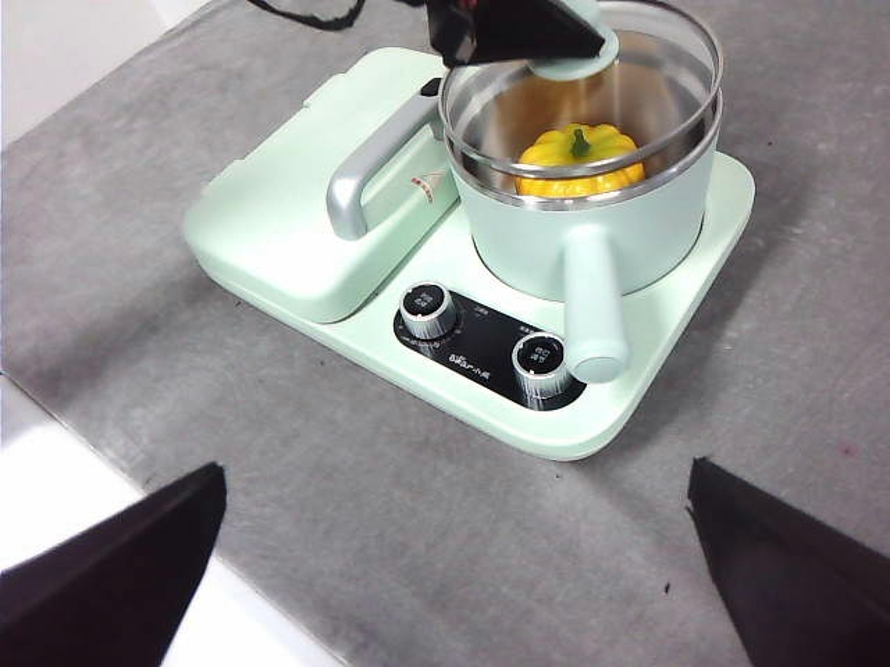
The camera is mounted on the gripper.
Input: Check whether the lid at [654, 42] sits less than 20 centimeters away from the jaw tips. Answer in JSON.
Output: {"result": false}
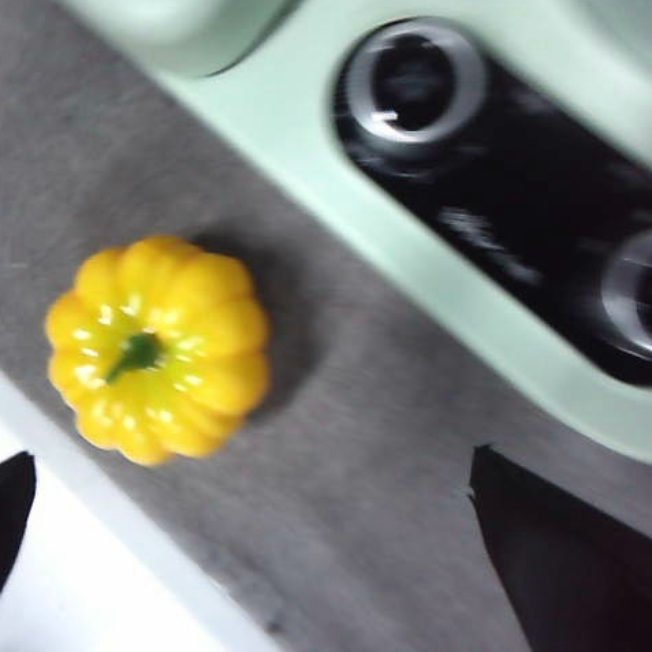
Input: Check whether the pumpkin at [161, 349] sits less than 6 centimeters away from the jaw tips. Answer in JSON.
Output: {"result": false}
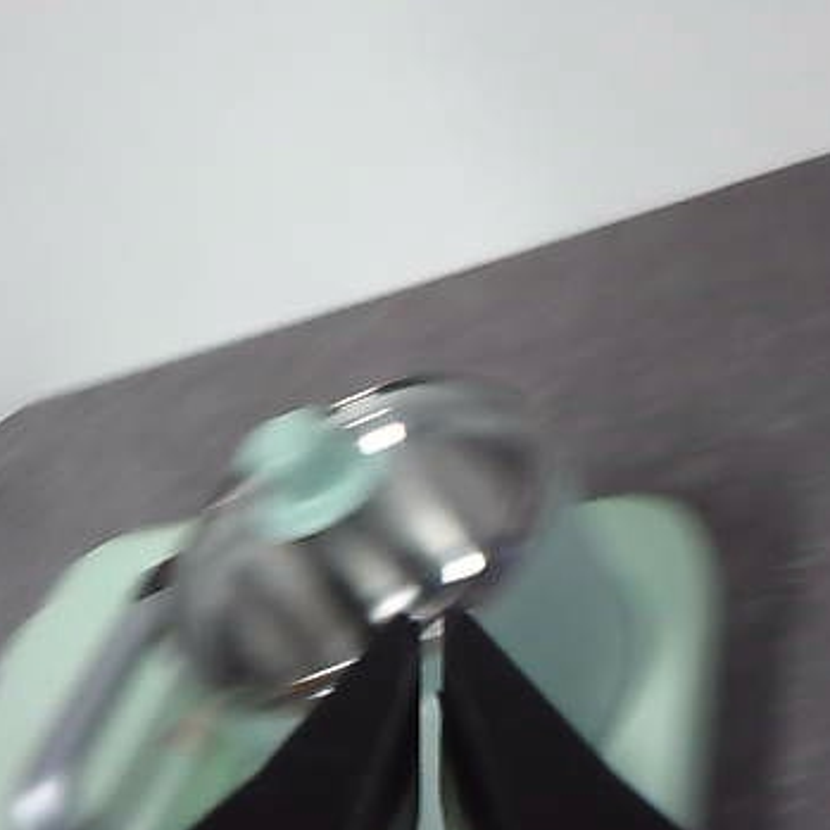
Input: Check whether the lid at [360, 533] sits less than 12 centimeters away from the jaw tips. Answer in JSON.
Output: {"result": false}
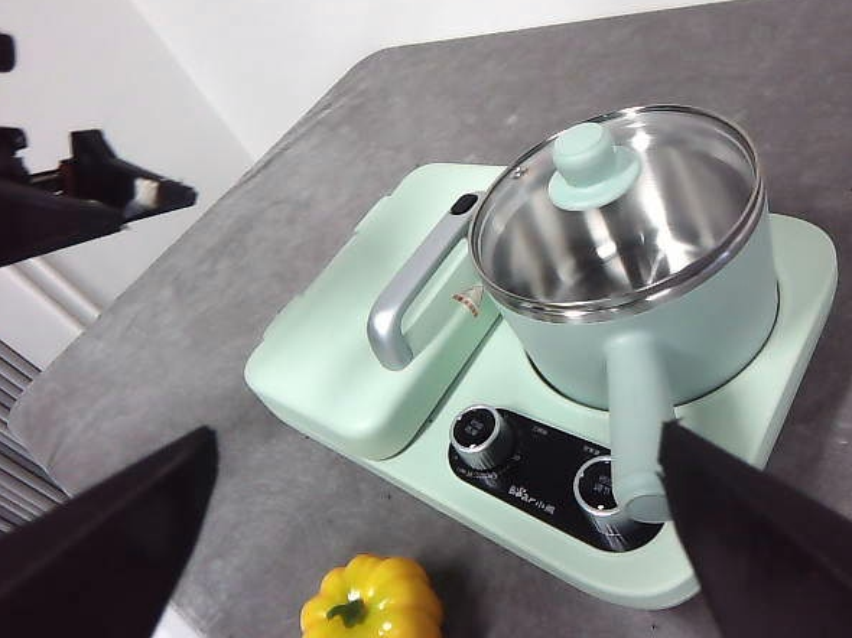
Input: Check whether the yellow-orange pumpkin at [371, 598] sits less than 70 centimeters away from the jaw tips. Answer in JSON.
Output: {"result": true}
